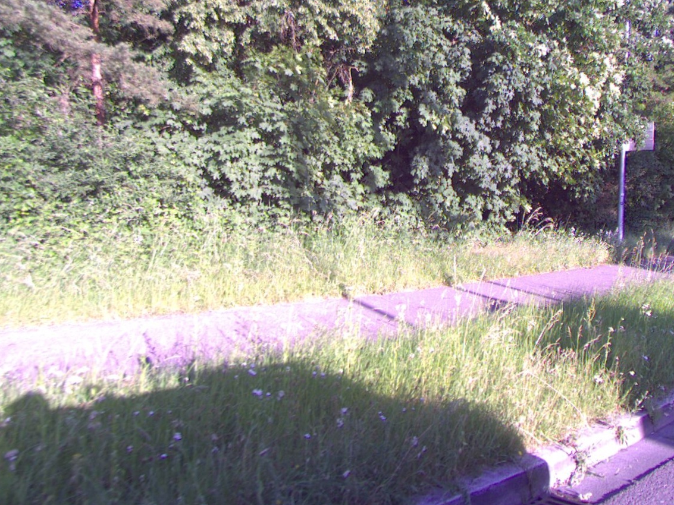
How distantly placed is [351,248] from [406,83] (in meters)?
4.04

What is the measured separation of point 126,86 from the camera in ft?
32.1

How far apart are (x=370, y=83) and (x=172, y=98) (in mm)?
4191

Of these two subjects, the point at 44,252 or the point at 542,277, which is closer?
the point at 44,252

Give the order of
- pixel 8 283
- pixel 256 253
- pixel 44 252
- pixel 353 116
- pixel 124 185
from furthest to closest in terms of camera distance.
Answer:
pixel 353 116 > pixel 124 185 > pixel 256 253 > pixel 44 252 > pixel 8 283

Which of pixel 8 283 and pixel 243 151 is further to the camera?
pixel 243 151

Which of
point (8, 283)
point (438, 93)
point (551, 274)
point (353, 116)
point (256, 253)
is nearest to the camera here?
point (8, 283)

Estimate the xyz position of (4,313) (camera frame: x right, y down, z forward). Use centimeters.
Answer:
(-340, 59, 629)

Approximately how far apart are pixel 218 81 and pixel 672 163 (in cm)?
1480

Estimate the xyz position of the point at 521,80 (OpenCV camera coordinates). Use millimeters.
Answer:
(3579, -3208, 11102)

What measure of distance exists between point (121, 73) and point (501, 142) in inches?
308

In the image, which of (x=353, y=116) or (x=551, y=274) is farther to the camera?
(x=551, y=274)

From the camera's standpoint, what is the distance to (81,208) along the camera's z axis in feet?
28.5

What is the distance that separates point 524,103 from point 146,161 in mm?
7798

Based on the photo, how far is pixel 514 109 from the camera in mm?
12198

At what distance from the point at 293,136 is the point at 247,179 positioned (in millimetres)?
1099

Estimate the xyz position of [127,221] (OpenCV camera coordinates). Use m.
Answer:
(-2.98, -0.44, 8.59)

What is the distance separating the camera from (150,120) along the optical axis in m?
10.7

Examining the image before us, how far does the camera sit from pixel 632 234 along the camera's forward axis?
51.1 ft

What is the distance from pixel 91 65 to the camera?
9.84 m

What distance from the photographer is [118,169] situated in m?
9.75

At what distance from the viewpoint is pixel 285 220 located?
9.82 m

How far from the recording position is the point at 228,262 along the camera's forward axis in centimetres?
775
